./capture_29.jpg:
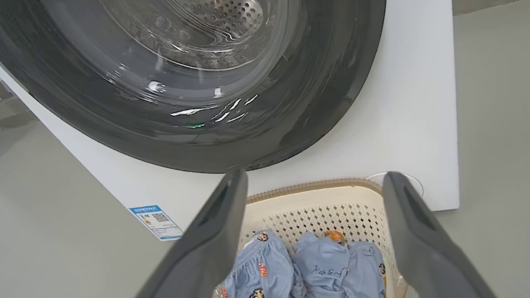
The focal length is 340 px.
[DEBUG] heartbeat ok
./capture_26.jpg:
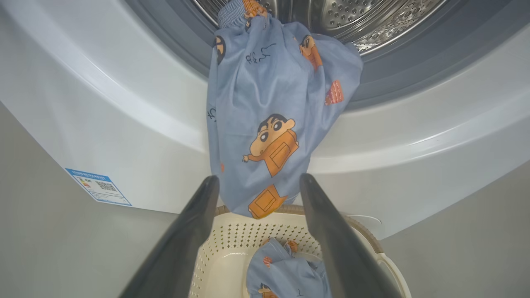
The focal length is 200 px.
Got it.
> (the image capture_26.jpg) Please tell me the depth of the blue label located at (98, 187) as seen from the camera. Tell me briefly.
Roughly 321 millimeters.
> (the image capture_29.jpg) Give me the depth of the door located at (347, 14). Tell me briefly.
303 millimeters.
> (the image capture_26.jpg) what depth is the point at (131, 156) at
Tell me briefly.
245 millimeters, roughly.
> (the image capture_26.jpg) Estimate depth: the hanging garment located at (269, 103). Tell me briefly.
It's 159 millimeters away.
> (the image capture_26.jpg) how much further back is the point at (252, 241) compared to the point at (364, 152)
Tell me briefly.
Roughly 138 millimeters.
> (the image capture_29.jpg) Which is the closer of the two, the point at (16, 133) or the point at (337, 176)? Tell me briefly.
Going with the point at (337, 176).
